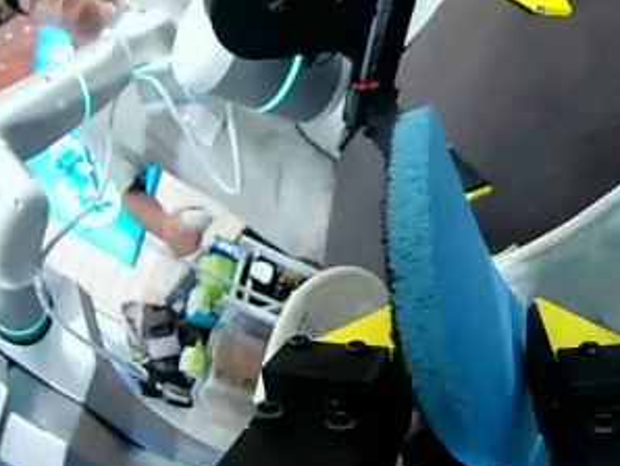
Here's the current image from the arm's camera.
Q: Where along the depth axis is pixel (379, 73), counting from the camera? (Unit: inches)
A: Depth: 8.9 inches.
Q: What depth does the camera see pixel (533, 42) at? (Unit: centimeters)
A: Depth: 34.3 centimeters.
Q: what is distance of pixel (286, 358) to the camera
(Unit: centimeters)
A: 9.1 centimeters or so.
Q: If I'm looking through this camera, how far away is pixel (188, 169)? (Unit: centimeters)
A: I'd estimate 92.9 centimeters.
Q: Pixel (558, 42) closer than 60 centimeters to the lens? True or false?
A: True.
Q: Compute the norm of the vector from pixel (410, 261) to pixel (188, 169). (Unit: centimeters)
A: It's about 91.2 centimeters.
